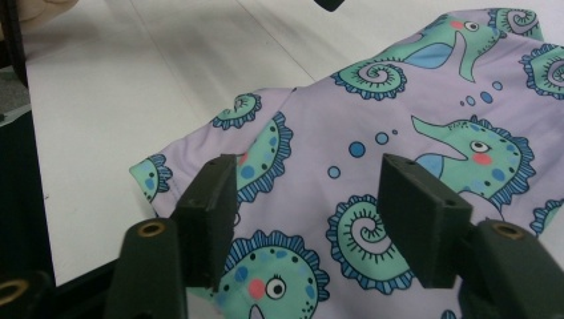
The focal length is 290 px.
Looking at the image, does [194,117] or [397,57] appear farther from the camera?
[194,117]

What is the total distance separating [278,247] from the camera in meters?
0.139

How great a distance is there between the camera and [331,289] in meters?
0.132

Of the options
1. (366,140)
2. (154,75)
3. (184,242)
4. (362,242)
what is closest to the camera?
(184,242)

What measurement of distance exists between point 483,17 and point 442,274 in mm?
205

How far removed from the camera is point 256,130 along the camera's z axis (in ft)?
0.546

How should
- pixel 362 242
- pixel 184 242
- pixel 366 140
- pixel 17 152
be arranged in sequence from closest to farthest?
1. pixel 184 242
2. pixel 362 242
3. pixel 366 140
4. pixel 17 152

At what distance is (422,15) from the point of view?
0.867 ft

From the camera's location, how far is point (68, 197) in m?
0.178

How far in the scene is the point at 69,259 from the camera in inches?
6.28

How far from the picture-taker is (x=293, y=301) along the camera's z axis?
13.1 centimetres

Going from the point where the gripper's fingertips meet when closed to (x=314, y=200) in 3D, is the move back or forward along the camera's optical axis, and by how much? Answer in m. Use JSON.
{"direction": "forward", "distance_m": 0.034}

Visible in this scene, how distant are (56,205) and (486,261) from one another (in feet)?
0.704

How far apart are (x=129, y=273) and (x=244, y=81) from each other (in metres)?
0.195

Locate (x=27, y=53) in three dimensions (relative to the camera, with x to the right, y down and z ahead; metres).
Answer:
(-0.231, -0.096, 0.261)

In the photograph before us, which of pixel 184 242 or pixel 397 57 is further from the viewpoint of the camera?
pixel 397 57

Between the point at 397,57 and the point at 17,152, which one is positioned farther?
the point at 17,152

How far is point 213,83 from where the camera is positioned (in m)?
0.231

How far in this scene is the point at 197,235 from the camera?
70mm

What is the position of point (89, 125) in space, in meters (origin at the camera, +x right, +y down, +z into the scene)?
(-0.140, -0.024, 0.210)

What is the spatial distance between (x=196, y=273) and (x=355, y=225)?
0.089m

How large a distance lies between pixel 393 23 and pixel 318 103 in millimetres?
154

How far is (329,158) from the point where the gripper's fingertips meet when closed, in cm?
4.6

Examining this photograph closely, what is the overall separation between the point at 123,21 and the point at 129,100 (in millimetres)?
113

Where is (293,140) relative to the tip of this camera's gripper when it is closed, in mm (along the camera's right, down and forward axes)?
(-2, -17, 46)

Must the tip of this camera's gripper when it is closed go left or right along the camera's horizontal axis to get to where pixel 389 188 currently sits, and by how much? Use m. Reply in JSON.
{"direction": "right", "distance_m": 0.027}

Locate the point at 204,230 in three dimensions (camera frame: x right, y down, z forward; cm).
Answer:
(-1.9, 1.7, 7.0)
